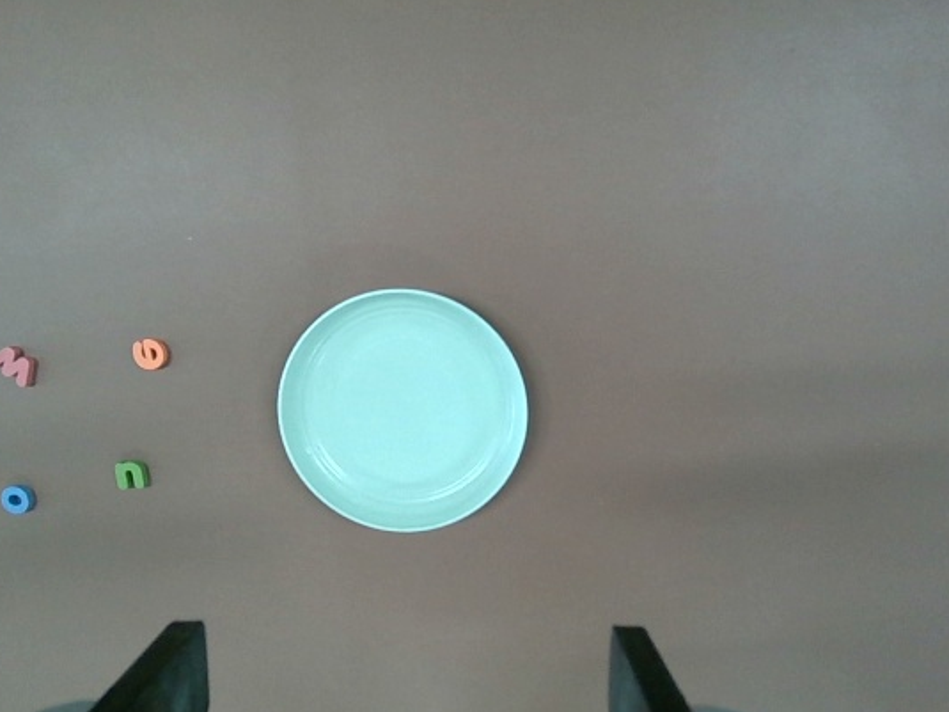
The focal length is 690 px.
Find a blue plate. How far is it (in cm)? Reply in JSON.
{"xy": [403, 396], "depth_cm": 55.9}
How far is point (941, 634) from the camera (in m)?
0.584
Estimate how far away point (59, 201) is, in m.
0.544
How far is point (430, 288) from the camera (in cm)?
54.5
